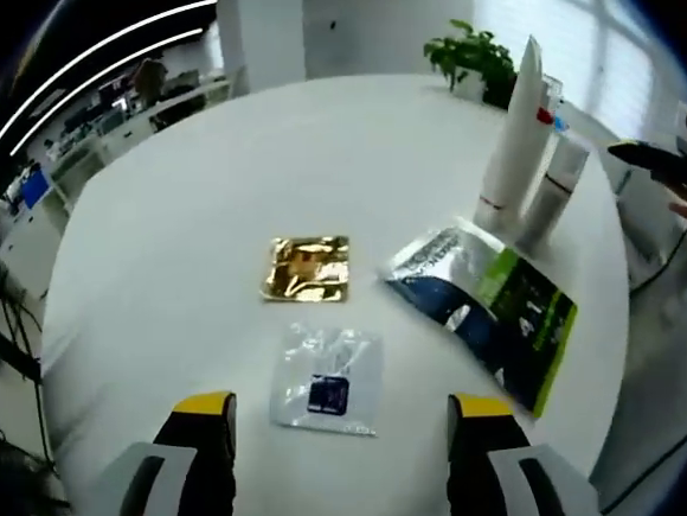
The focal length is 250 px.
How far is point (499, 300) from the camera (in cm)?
16.3
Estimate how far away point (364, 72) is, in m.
2.230
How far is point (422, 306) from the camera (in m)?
0.163
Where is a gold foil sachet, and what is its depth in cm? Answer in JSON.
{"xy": [309, 266], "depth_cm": 19.2}
